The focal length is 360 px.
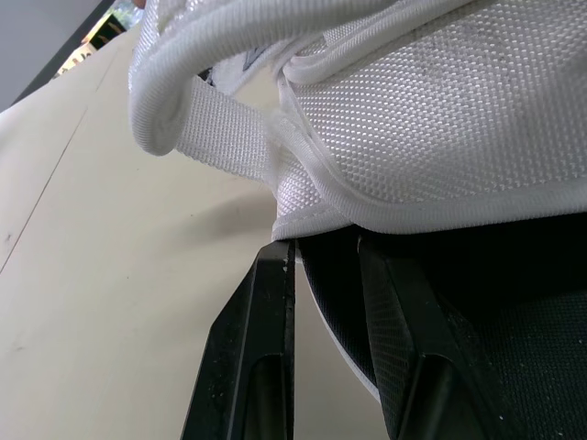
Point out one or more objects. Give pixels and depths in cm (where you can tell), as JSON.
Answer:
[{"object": "mesh strap", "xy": [413, 137]}, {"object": "insole", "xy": [515, 348], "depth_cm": 8.8}]

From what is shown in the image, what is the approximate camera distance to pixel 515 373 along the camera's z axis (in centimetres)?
8.5

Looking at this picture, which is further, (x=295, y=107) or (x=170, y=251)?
(x=170, y=251)

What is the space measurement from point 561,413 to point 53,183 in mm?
336

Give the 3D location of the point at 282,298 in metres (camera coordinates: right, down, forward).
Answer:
(-0.002, 0.014, 0.066)

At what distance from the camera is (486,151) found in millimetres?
67

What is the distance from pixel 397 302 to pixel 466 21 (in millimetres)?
53

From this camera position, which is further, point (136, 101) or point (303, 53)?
point (303, 53)

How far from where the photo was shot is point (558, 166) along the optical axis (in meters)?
0.064

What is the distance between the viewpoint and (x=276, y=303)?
0.065 meters

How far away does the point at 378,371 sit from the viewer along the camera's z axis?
0.075 meters

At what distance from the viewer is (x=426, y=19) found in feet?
0.225

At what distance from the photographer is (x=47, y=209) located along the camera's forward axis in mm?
265

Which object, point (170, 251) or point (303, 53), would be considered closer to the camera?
point (303, 53)

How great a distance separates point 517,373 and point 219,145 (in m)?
0.099

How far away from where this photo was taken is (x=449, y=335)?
0.060 meters

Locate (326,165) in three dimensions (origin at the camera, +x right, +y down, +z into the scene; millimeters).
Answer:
(7, -11, 76)
